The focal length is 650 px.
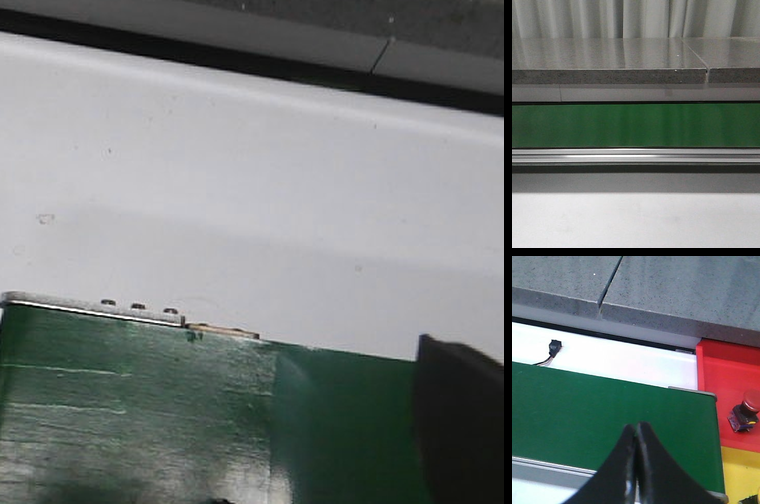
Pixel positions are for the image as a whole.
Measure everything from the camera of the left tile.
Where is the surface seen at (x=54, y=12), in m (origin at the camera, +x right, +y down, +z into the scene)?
(-0.120, -0.145, 0.385)

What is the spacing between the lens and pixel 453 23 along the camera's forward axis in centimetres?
35.5

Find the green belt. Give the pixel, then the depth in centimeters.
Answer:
(118, 439), 25.9 centimeters

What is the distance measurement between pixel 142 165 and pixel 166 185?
0.019m

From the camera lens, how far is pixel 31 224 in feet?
1.153

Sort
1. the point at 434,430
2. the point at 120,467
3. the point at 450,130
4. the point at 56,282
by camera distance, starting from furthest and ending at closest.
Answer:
the point at 450,130 → the point at 56,282 → the point at 120,467 → the point at 434,430

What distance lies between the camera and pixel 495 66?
0.398m

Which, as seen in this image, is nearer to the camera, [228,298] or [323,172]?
[228,298]

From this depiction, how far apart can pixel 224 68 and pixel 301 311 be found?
163 mm

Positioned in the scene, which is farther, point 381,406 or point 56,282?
point 56,282

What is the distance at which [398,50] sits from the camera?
38.9 centimetres

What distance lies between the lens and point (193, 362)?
0.902 feet

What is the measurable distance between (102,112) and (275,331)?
165 mm

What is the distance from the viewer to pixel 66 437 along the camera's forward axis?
256 millimetres

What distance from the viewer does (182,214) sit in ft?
1.217

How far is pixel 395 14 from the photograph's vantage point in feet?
1.153

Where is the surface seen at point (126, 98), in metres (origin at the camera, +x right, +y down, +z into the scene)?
(-0.076, -0.093, 0.390)

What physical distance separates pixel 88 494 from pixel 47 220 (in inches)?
6.30
